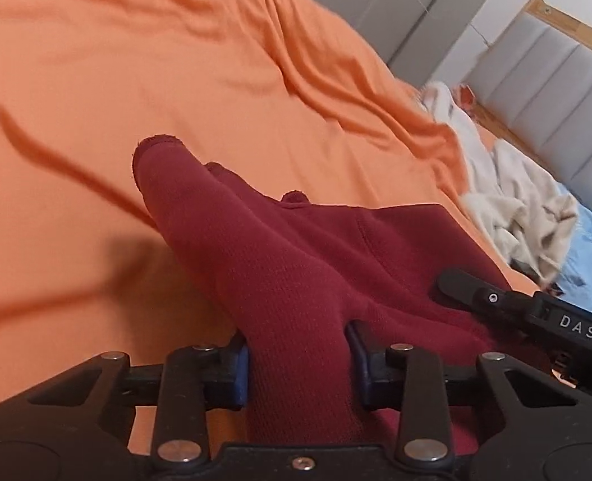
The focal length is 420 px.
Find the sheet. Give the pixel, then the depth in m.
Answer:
[46, 78], 0.356 m

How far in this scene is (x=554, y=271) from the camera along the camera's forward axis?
68.1 centimetres

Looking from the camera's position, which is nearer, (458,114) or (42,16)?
(42,16)

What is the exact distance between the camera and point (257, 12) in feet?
2.413

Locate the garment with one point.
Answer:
(299, 257)

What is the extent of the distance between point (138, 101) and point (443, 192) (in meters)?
0.567

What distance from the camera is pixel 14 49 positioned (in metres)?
0.362

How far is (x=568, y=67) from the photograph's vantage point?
1.129 metres

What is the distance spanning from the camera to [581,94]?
42.57 inches

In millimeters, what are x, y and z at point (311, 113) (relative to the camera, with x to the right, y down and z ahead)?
(27, -226, 724)

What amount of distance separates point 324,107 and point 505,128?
879 mm

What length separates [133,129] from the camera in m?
0.380

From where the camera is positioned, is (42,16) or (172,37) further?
(172,37)

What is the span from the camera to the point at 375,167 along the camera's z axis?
632 mm

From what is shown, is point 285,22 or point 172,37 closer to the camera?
point 172,37

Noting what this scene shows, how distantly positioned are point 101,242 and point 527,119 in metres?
1.403

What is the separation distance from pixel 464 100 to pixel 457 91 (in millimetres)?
45

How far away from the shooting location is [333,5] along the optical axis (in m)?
1.637

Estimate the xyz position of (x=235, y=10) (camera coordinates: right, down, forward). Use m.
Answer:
(-0.118, -0.443, 0.720)
